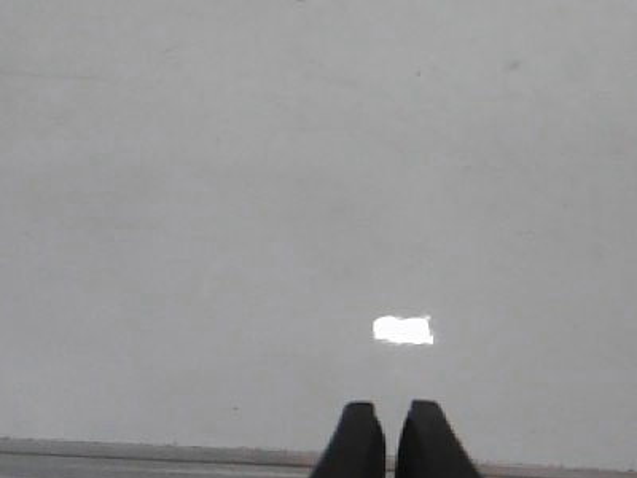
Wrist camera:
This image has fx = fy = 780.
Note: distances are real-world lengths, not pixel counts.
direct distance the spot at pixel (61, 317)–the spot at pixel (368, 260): 0.06 m
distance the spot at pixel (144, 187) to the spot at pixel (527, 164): 0.08 m
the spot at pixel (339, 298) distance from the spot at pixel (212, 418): 0.03 m
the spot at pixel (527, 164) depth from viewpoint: 0.17 m
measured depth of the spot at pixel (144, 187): 0.17 m
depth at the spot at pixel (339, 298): 0.16 m
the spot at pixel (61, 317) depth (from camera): 0.17 m
